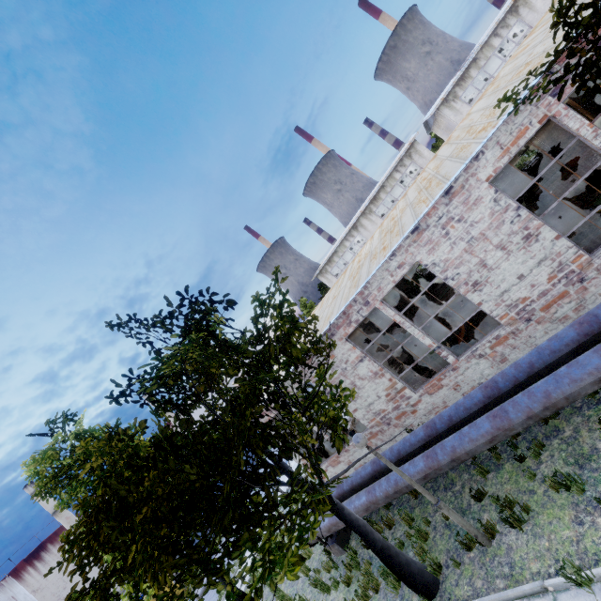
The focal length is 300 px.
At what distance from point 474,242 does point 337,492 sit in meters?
9.35

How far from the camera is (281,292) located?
4.46 metres

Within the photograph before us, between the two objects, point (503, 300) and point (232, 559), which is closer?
point (232, 559)

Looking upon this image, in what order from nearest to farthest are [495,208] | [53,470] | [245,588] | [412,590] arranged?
[412,590] < [495,208] < [53,470] < [245,588]

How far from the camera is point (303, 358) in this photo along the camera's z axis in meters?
5.88

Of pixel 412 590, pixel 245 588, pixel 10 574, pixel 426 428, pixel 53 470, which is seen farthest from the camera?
pixel 10 574

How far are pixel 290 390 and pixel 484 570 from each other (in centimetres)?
797

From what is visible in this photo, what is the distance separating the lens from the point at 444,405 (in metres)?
10.4

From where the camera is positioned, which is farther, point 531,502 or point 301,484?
point 531,502

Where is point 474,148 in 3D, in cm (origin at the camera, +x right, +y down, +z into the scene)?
(441, -384, 761)

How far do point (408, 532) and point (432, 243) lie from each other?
790 centimetres

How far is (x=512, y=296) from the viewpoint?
8.38 m

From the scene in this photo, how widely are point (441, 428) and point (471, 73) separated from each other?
28.0 metres

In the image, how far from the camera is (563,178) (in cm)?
1459

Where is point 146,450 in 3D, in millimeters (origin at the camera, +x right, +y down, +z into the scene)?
(-3277, 3197, 6414)

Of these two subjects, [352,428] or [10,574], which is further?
[10,574]

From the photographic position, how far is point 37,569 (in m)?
68.1

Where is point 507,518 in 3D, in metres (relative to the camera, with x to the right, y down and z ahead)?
(4.08, 4.30, 5.92)

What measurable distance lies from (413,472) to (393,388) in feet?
11.1

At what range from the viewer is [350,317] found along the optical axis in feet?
34.1

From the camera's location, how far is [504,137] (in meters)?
7.17

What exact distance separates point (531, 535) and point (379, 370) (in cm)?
568

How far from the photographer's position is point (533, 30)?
33.0 ft
